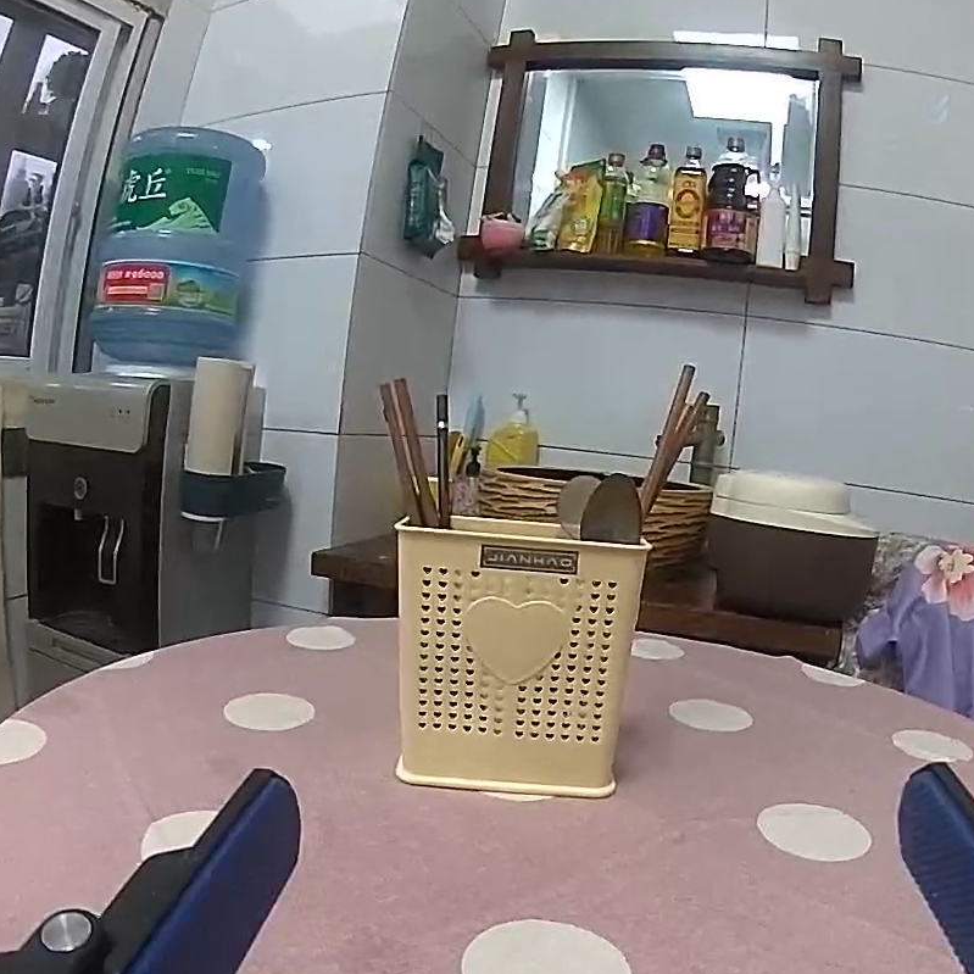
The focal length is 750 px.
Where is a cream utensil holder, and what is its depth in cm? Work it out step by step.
Pixel: (515, 621)
Edges: (399, 647), (628, 665)
Size in pixels = √((628 − 399)² + (665 − 647)²) = 230 px
Real size ≈ 13.1 cm
Distance = focal length × real size ÷ size in pixels = 750 × 13.1 ÷ 230 = 42.7 cm
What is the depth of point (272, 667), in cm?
59.6
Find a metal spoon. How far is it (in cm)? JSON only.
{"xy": [575, 494], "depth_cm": 46.4}
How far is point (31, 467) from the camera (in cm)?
96.9
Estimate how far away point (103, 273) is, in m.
0.94
